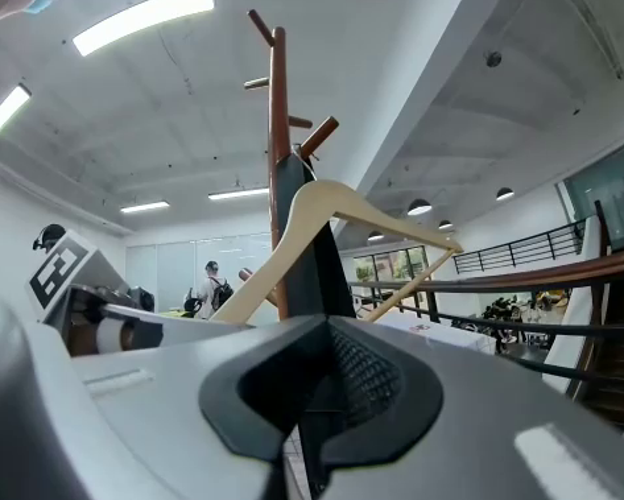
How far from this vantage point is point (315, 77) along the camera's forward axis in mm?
2086

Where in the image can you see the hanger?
[333,203]

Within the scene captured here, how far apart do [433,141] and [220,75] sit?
12.585ft

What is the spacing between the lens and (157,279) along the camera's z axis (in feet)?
14.131

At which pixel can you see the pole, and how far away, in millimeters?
(279, 99), 262 millimeters

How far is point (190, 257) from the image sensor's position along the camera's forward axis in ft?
14.680

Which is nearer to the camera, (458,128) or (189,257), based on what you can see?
(458,128)

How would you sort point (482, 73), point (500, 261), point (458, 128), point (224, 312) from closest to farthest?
point (224, 312) → point (482, 73) → point (458, 128) → point (500, 261)

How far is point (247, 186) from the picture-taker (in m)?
4.684

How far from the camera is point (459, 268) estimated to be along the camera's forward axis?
6.079 metres

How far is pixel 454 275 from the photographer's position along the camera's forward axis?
6274mm

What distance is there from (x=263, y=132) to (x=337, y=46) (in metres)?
1.868

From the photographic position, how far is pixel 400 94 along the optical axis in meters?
1.046

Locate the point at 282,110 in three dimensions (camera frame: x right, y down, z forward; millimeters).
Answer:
(-48, -212, 260)

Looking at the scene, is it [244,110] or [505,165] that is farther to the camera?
[505,165]

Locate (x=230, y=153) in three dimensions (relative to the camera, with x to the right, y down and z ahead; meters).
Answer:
(-1.635, -1.840, 3.486)

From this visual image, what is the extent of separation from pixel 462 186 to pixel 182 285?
25.392 feet

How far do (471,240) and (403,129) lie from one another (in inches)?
219.53

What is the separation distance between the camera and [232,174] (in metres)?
4.152
